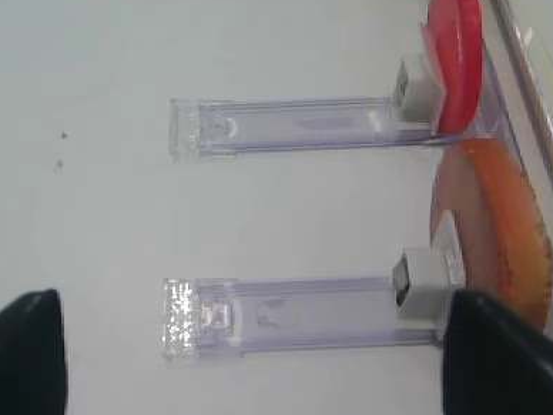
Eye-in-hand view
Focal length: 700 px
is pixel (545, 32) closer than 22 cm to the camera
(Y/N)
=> N.
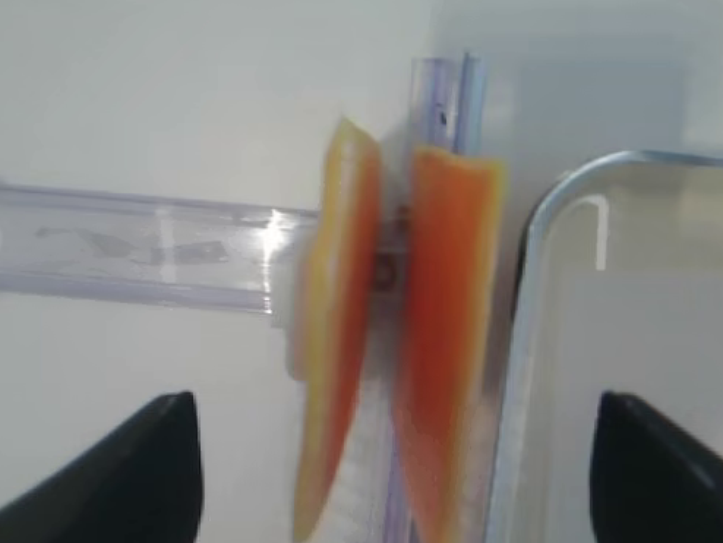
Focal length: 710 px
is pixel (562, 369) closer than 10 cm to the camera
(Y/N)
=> N.
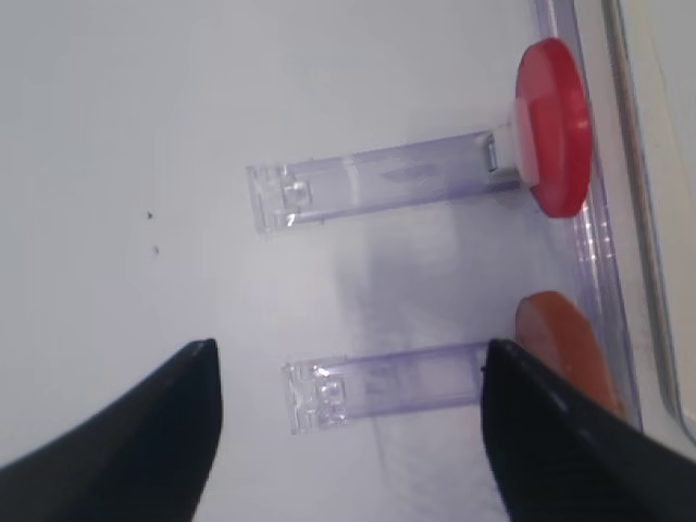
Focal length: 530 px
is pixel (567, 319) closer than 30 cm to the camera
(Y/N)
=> Y.
